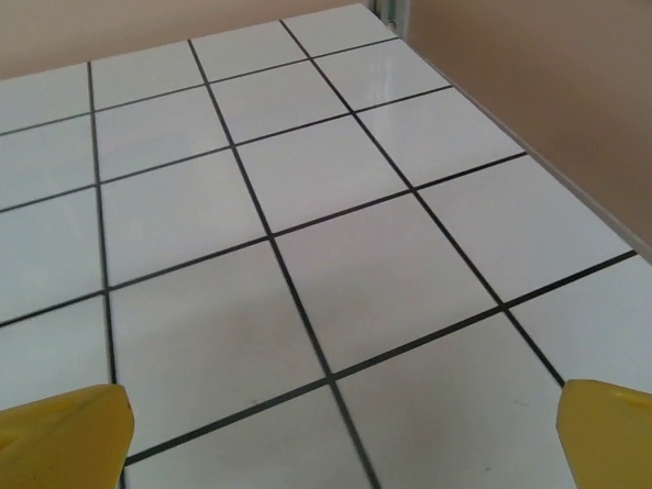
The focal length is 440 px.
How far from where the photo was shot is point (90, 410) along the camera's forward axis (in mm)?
81

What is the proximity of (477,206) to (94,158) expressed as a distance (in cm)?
28.3

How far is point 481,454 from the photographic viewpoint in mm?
184

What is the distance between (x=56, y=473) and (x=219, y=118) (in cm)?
32.3

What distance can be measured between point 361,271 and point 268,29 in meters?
0.33

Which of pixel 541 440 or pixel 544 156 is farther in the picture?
pixel 544 156

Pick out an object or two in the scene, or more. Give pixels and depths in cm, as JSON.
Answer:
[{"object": "side wall", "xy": [556, 77], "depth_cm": 33.3}]

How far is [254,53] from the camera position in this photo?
1.395ft

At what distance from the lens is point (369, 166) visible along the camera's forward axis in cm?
30.8

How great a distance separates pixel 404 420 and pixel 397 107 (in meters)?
0.25

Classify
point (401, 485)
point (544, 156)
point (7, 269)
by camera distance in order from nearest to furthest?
point (401, 485)
point (7, 269)
point (544, 156)

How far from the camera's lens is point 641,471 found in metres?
0.07

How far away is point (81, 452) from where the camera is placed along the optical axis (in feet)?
0.26

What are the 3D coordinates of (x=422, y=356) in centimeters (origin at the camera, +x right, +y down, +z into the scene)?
(4.8, 5.6, 21.4)

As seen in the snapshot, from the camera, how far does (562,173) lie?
1.135 ft

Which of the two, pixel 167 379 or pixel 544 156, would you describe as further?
pixel 544 156

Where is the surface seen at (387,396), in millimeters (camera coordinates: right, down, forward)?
(29, 71, 202)

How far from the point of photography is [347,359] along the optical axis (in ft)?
0.71
